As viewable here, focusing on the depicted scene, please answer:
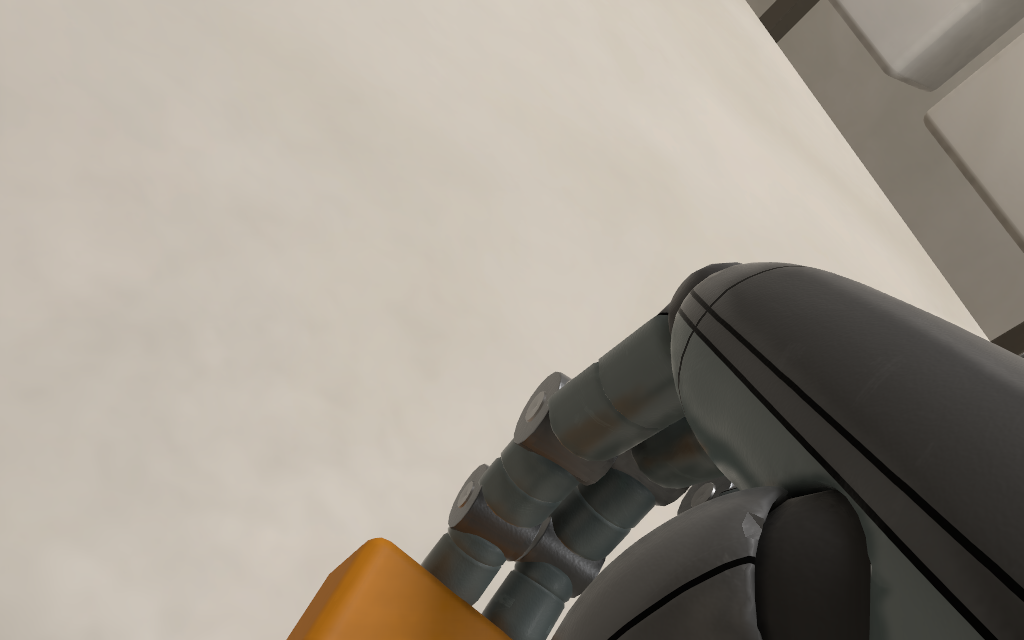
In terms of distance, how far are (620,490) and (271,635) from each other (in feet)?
0.53

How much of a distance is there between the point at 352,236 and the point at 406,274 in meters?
0.03

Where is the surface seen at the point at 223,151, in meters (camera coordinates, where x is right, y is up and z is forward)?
(-0.139, 0.081, 0.418)

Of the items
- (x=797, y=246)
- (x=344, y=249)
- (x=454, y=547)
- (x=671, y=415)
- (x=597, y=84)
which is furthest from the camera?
(x=797, y=246)

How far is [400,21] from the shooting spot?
23.08 inches

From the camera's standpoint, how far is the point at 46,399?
0.981ft

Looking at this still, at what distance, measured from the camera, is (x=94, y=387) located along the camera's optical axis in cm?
31.2

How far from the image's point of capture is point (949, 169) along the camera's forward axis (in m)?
2.77

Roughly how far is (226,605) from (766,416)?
0.25 m

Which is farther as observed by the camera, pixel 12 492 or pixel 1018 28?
pixel 1018 28

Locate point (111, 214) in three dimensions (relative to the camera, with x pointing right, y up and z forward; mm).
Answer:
(-166, 44, 359)

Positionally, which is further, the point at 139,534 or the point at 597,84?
the point at 597,84

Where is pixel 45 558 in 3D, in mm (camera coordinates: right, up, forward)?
(-146, -75, 270)

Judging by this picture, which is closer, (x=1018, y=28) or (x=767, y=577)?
(x=767, y=577)

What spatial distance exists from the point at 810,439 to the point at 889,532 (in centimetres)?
1.7

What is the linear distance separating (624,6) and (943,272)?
2.32 meters

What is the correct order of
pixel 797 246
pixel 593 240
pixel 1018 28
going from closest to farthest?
pixel 593 240 < pixel 797 246 < pixel 1018 28

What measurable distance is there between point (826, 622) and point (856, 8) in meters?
1.51

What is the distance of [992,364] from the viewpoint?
0.291 feet

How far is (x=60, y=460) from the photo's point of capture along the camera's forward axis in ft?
0.95

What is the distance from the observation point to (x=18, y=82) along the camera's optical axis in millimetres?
370

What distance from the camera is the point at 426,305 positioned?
43.9 centimetres

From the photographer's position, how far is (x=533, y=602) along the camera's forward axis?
205 mm
